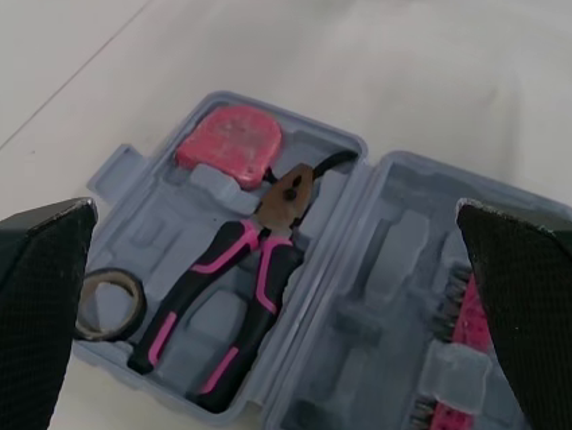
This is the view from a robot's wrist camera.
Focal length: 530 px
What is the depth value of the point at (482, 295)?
0.100 meters.
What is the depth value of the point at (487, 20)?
0.464 meters.
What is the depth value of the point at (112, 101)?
0.385 meters.
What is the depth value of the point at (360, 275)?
0.297 meters.
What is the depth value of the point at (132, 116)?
0.377 meters.
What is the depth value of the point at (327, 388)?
0.266 meters.
